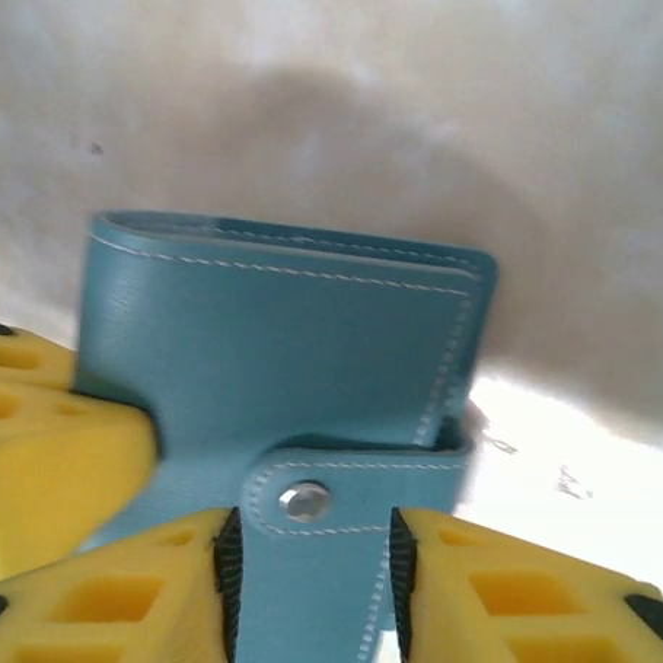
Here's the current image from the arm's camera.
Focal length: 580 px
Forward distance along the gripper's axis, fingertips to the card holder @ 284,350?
2.7 centimetres
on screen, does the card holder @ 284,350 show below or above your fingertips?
above
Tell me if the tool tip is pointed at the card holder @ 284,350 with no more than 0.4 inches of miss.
no
